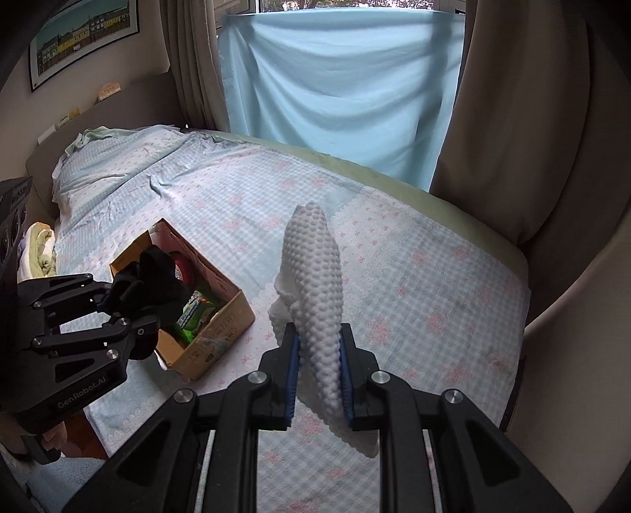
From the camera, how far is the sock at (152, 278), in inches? 4.9 in
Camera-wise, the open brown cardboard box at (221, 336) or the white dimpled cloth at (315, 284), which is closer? the white dimpled cloth
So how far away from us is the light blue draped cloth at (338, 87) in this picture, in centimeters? 76.6 cm
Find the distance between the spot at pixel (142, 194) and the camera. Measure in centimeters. 72.2 cm
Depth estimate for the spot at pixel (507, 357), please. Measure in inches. 12.9 in
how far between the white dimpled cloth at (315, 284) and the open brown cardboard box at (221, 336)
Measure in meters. 0.291 m
